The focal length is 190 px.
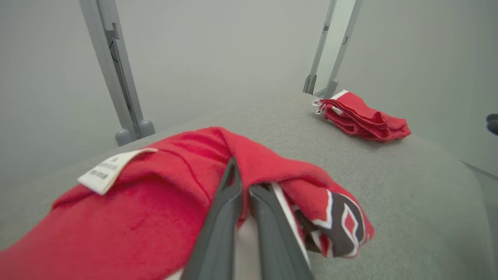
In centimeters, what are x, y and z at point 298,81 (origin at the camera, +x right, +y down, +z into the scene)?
(28.4, -39.6, 110.7)

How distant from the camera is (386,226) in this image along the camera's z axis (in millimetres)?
219

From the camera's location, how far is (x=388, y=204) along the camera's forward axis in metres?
0.246

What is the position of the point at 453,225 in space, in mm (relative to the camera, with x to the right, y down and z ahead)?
(271, 102, 238)

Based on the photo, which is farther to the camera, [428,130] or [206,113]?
[428,130]

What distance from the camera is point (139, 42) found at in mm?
471

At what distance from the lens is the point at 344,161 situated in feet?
1.000

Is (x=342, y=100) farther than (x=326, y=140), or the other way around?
(x=342, y=100)

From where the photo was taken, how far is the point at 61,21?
1.143 feet

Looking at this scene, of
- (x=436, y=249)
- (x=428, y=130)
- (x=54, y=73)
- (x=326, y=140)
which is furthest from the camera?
(x=428, y=130)

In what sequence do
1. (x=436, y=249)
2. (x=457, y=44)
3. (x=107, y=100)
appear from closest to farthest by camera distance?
1. (x=436, y=249)
2. (x=107, y=100)
3. (x=457, y=44)

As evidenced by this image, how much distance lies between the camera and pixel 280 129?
36.6cm

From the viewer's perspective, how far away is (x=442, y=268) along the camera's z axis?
19.3 centimetres

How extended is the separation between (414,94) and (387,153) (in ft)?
2.394

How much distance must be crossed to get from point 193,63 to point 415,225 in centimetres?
65.0

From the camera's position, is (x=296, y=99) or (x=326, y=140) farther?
(x=296, y=99)

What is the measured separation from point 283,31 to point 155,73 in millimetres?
574

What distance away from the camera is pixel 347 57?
96.1 cm

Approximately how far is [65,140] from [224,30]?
1.801 feet

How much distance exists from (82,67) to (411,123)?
1228 millimetres

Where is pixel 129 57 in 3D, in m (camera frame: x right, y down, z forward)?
(-0.306, -0.232, 0.474)

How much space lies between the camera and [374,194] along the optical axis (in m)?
0.256

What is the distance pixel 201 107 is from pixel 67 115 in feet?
1.276
